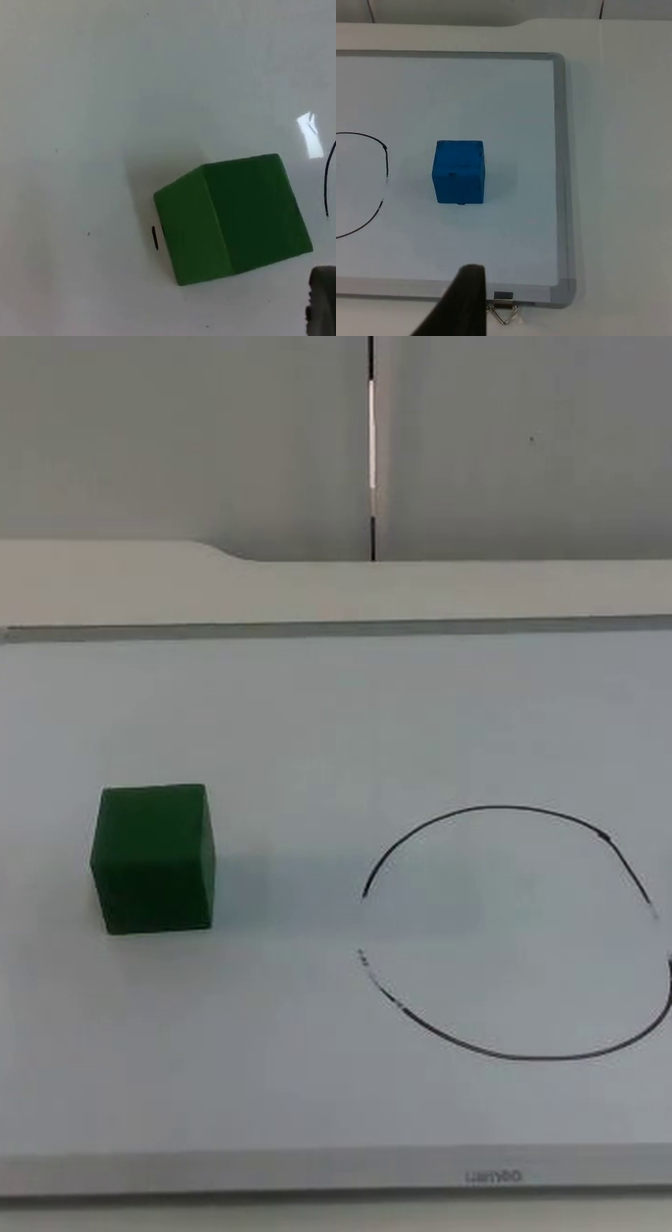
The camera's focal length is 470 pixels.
From the lens, the green cube @ [233, 219] is about 212 millimetres away.
The distance between the lens and the surface at [115, 153] is 255 millimetres.
Measured point to point, the surface at [157, 44] and the green cube @ [233, 219] are 135 millimetres apart.
Of the surface at [2, 296] and the surface at [157, 44], the camera is farther from the surface at [157, 44].
The camera sees the surface at [293, 240] at a depth of 221 millimetres.
The estimated depth of the surface at [160, 20] from the camera is 304 millimetres.
